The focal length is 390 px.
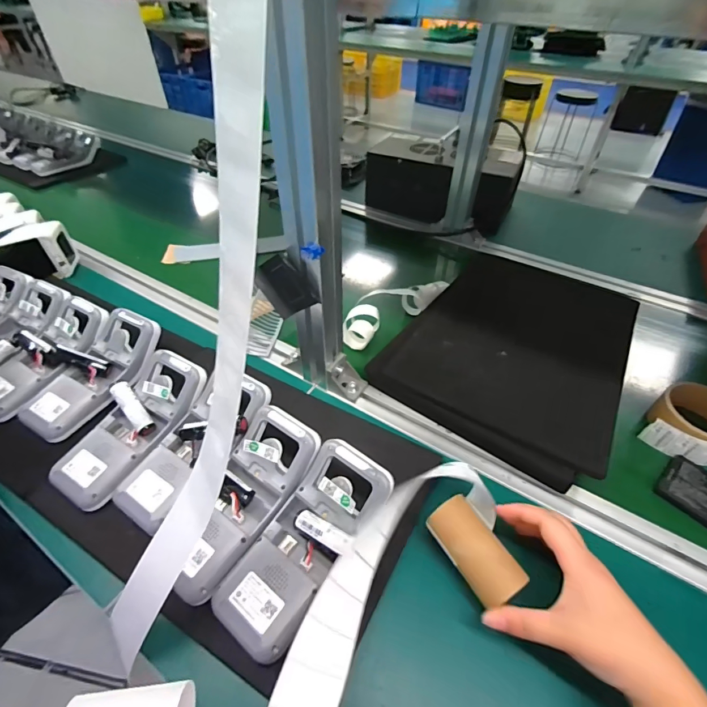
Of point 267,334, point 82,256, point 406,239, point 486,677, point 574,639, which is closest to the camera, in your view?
point 574,639

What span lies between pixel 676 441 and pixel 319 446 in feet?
1.28

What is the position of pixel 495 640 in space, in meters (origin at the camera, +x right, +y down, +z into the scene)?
(0.115, 0.232, 0.315)

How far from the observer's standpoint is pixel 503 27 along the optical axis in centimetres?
53.5

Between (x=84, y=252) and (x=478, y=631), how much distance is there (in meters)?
0.79

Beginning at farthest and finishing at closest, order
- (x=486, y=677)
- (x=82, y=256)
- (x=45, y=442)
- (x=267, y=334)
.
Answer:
1. (x=82, y=256)
2. (x=267, y=334)
3. (x=45, y=442)
4. (x=486, y=677)

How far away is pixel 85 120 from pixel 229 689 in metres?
1.99

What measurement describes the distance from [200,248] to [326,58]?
0.56 m

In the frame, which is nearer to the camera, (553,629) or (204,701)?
(553,629)

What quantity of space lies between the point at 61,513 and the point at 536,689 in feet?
1.44

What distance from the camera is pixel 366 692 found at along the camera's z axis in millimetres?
296

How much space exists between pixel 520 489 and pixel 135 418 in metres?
0.41

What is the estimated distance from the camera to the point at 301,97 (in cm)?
27.8

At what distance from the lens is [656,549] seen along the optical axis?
14.61 inches

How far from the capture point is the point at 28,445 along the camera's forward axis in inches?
16.81

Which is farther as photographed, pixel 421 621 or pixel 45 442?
pixel 45 442

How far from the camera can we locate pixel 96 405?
0.45m

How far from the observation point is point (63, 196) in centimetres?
93.8

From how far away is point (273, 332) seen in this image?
57.6 cm

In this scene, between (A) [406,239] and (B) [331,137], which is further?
(A) [406,239]

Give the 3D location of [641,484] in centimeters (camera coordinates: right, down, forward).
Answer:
(30.9, 14.0, 41.8)

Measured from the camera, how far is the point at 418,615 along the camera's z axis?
0.33 m

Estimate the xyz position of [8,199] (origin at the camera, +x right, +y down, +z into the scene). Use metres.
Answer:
(-0.618, -0.276, 0.699)
